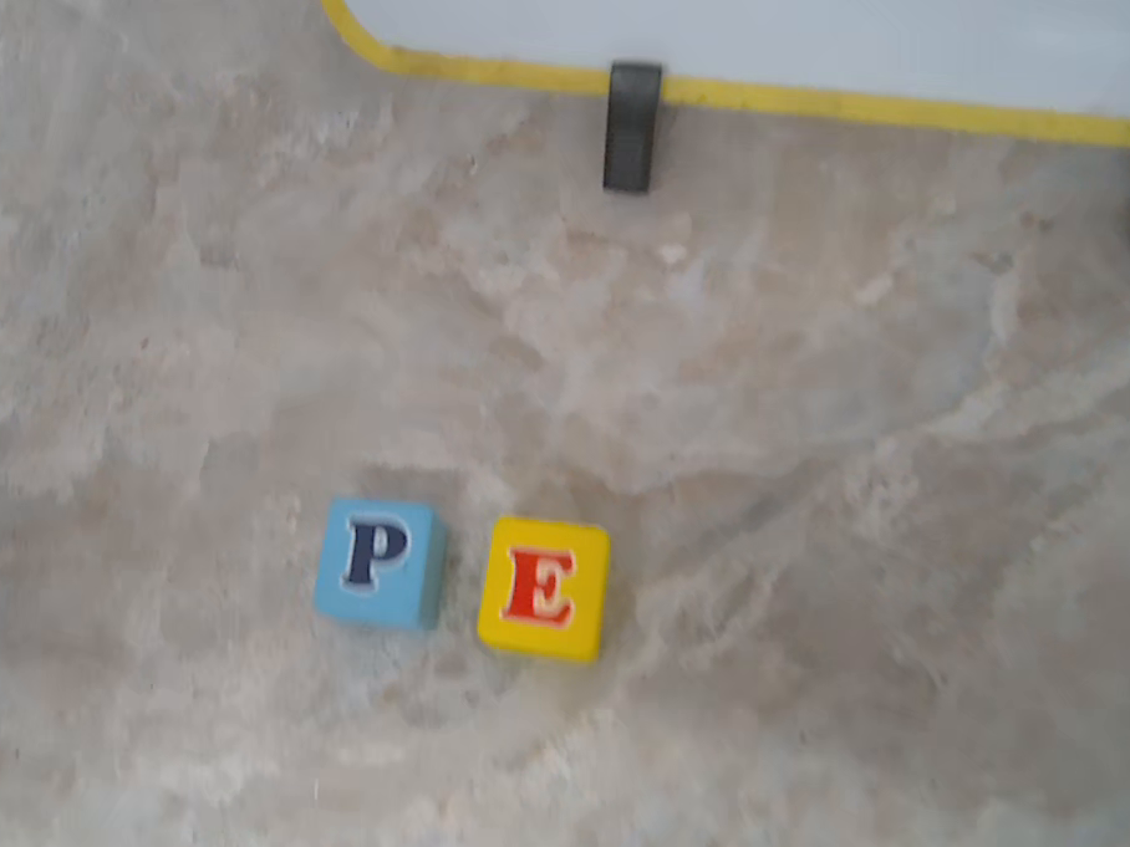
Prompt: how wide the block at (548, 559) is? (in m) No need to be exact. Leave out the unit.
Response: 0.03

